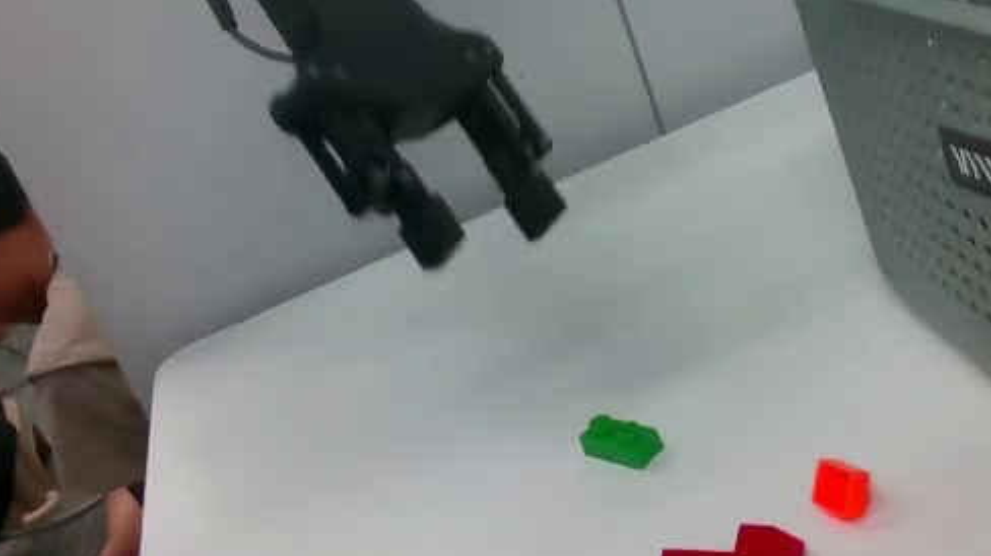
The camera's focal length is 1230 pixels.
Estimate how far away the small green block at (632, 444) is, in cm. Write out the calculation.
Actual span ~ 3.3 cm
Edge pixels: (586, 431), (658, 452)
Apparent span = sqrt((658 - 586)**2 + (452 - 431)**2) = 75 px
Depth = focal length * actual span / apparent span = 1230 * 3.3 / 75 = 54.1 cm
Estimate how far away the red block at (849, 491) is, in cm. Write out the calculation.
Actual span ~ 1.9 cm
Edge pixels: (815, 483), (871, 497)
Apparent span = sqrt((871 - 815)**2 + (497 - 483)**2) = 58 px
Depth = focal length * actual span / apparent span = 1230 * 1.9 / 58 = 40.3 cm
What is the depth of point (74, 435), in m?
1.201
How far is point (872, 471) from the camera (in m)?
0.446
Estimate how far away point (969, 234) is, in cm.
42.5
